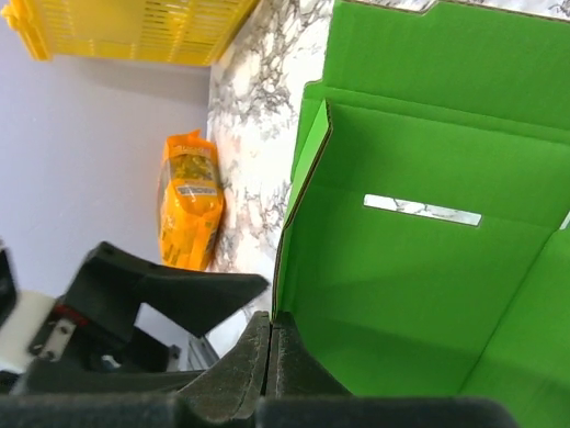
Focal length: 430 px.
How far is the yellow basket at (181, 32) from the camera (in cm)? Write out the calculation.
Actual span: about 24.1 cm
Edges: (19, 32), (234, 32)
Apparent span = 234 - 19 = 215 px
Distance from the camera = focal length * actual span / apparent span = 430 * 24.1 / 215 = 48.2 cm
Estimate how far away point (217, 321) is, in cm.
32.4
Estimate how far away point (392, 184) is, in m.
0.14
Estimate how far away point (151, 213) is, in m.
0.70
